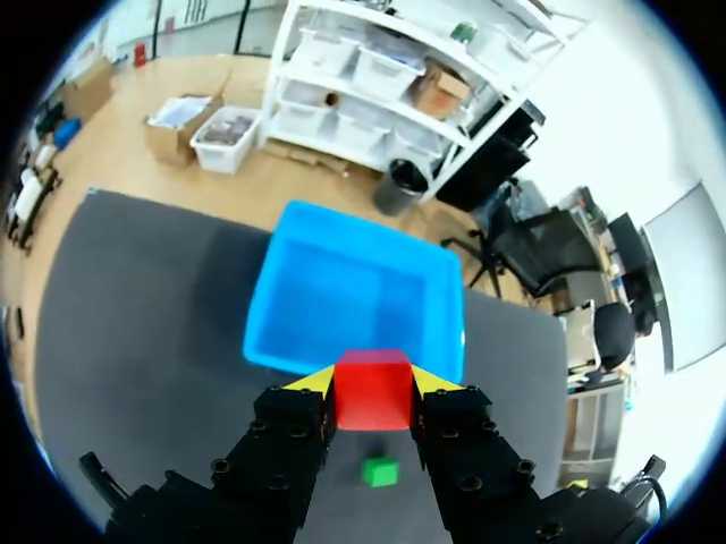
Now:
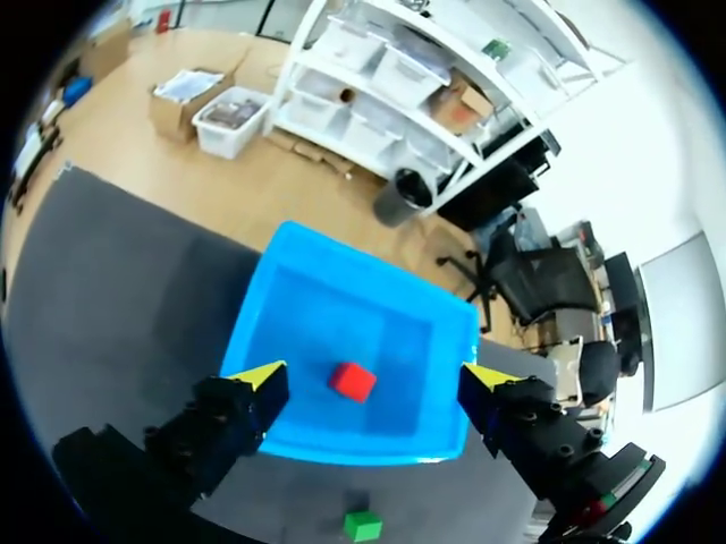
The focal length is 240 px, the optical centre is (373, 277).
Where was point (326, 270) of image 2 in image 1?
[326, 240]
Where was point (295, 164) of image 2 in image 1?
[293, 170]
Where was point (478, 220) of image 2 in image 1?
[476, 199]
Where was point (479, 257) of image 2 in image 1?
[482, 235]
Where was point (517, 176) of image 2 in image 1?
[507, 151]
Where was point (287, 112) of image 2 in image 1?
[278, 123]
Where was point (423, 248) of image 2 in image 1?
[426, 232]
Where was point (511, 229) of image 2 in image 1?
[507, 202]
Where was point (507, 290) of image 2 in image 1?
[512, 262]
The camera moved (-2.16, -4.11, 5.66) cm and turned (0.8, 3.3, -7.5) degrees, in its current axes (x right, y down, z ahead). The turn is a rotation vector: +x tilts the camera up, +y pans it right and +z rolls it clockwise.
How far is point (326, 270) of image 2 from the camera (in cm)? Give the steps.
In image 1: (326, 240)
Lens distortion: small
Without the rotation = (326, 240) rotated by (-0.8, -3.3, 7.5) degrees = (317, 236)
Shift in y = 236 − 270 = -34 px
Pixels from centre = 236 − 277 = -41 px
Depth = (focal length × move down − pixels from centre × move ahead) ÷ shift = (240 × (-4.11) − (-41) × 5.66) ÷ (-34) = (-986.4 − (-232.06)) ÷ (-34) = -754.34 ÷ (-34) = 22.2 cm
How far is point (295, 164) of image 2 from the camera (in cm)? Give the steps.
In image 1: (293, 170)
Lens distortion: too large to triangulate
Depth by eye ≈ 115.8 cm
